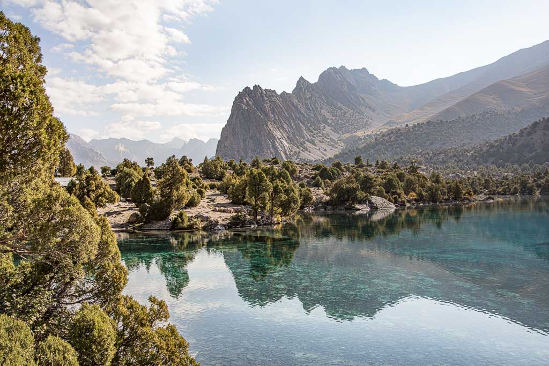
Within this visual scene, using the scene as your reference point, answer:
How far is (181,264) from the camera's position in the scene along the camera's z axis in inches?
1645

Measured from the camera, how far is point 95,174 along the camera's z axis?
70688 millimetres

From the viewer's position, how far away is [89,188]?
6688 centimetres

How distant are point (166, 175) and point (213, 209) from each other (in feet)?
48.2

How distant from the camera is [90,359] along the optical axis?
40.0 ft

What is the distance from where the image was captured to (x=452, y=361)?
1978 cm

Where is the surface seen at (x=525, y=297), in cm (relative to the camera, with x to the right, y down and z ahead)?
(2115, 966, 2961)

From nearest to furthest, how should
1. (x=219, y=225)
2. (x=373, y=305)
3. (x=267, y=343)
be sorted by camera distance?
(x=267, y=343) < (x=373, y=305) < (x=219, y=225)

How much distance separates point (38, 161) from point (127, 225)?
57609 millimetres

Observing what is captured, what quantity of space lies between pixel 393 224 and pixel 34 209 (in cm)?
7318

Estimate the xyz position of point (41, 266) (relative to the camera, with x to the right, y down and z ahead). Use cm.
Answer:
(-940, 338, 1419)

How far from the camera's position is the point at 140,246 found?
50.8 metres

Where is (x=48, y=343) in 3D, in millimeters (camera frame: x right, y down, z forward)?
(-7096, 5050, 11039)

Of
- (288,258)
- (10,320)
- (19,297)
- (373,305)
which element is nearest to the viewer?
(10,320)

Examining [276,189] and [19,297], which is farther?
[276,189]

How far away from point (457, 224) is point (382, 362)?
63962 mm

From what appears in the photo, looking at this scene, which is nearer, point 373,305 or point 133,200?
point 373,305

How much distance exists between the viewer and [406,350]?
69.3 feet

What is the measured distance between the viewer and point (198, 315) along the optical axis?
26672mm

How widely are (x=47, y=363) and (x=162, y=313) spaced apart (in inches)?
202

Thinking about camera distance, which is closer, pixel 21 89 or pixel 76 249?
pixel 21 89

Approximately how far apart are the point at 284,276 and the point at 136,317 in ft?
78.5

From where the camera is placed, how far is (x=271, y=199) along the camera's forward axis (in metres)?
76.2
